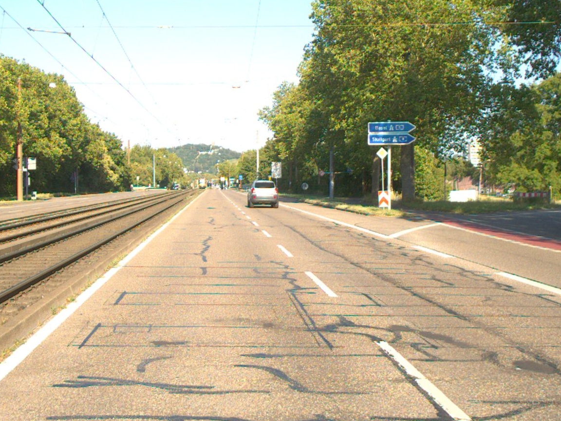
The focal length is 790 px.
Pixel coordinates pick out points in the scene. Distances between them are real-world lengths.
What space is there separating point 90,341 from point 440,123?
46.6 meters

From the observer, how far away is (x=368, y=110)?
5047 cm

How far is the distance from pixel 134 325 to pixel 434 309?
3.77m

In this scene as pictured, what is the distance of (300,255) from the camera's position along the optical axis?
1705 centimetres

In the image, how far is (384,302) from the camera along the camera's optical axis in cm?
1043

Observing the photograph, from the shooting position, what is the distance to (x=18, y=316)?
9.30 m

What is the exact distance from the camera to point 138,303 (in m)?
10.1

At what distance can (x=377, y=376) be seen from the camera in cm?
646

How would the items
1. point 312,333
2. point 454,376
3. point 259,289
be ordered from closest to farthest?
point 454,376 → point 312,333 → point 259,289

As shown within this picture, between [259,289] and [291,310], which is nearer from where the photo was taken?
[291,310]

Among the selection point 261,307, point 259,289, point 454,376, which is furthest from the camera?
point 259,289

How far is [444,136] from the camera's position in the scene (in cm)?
5599

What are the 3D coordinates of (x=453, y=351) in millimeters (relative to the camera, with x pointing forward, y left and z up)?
(7504, -1605, -1249)

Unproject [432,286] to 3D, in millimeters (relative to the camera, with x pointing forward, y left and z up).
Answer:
(12116, -2287, -1090)

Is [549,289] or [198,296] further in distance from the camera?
[549,289]

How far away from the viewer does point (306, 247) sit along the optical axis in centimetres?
1922

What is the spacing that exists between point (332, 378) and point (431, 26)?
45156 mm

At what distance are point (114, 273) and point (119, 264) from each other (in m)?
1.43

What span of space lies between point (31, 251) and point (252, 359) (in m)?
12.9

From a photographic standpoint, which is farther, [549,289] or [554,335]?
[549,289]

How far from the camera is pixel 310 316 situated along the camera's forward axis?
929 cm

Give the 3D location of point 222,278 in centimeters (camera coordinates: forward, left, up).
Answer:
(1279, 94, -106)

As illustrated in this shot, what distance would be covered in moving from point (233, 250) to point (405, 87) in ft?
104
